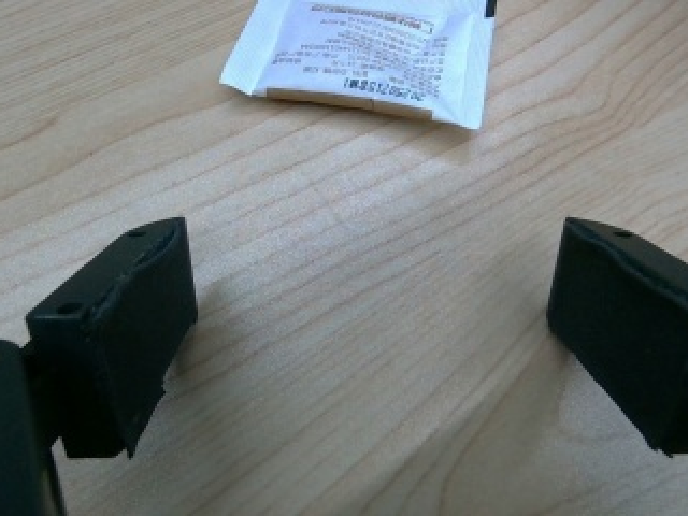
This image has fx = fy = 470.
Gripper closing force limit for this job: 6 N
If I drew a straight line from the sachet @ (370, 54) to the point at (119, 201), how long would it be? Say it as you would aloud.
Eight centimetres
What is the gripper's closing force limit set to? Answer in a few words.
6 N
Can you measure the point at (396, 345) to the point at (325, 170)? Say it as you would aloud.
Five centimetres
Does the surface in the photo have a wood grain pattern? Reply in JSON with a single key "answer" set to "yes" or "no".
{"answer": "yes"}
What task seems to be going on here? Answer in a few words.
Picking up a small white packet
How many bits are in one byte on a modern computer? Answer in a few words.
Eight bits
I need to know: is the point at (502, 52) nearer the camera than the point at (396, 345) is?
Nope
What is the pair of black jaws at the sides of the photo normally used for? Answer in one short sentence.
They are used to grip and hold objects.
